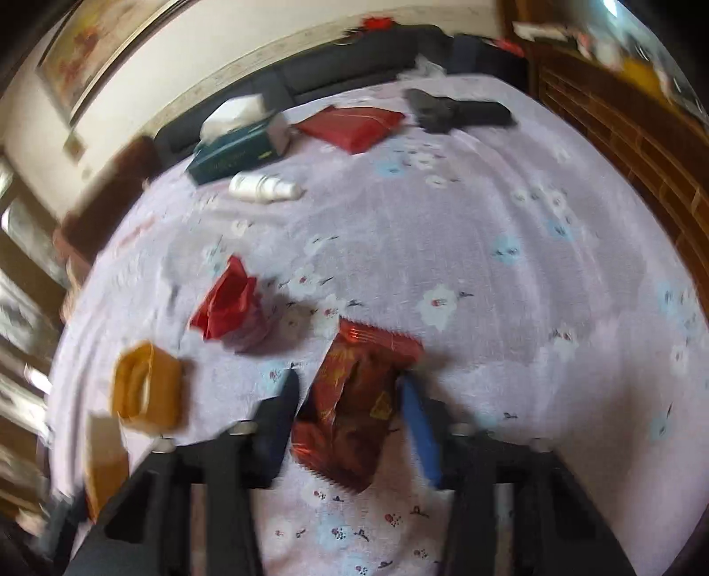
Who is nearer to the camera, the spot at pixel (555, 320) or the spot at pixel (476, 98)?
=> spot at pixel (555, 320)
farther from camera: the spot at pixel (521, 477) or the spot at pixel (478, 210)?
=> spot at pixel (478, 210)
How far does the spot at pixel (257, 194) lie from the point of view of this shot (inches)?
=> 9.6
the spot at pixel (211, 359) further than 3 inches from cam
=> yes
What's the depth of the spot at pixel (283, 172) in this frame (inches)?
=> 10.9
